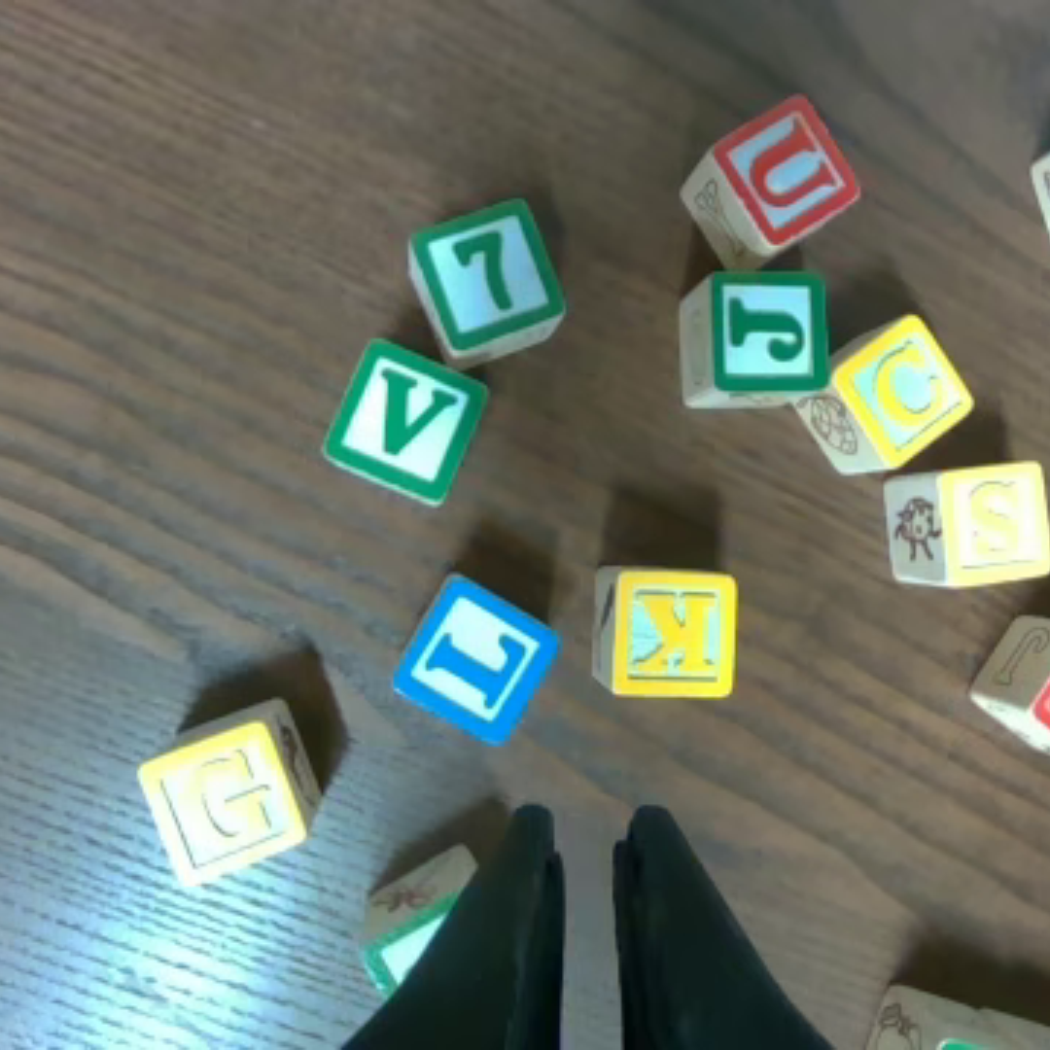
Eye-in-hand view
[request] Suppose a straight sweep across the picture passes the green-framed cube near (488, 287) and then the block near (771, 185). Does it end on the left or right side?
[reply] right
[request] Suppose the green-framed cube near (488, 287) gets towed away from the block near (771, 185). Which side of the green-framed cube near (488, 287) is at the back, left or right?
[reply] right
